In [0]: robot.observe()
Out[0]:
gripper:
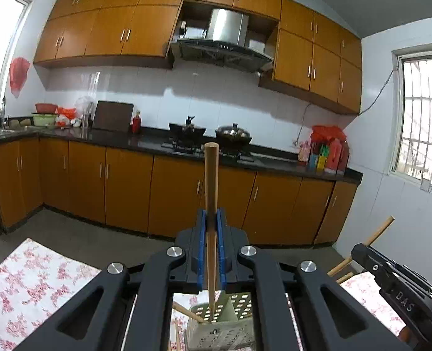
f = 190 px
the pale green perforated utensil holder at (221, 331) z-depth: 0.2 metres.
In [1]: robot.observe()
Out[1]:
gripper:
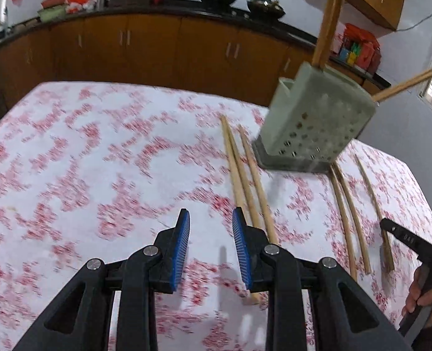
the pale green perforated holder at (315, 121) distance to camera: 0.2 metres.
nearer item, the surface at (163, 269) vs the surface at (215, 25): The surface at (163, 269).
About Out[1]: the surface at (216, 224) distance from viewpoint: 0.2 metres.
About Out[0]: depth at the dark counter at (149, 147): 1.3 metres.
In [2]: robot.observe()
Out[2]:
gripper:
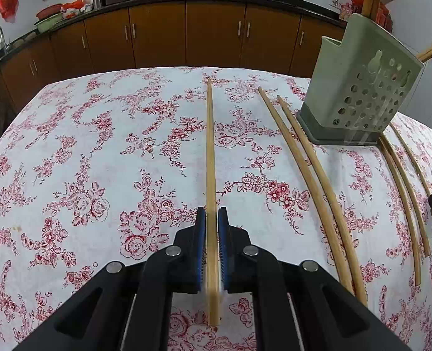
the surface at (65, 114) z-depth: 0.2 metres.
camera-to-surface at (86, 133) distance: 0.2 metres.
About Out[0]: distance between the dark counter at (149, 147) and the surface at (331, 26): 2.2 metres.
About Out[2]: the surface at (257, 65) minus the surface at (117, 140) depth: 1.0 metres.
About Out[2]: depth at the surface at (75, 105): 0.2 metres.
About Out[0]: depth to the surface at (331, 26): 1.3 metres.
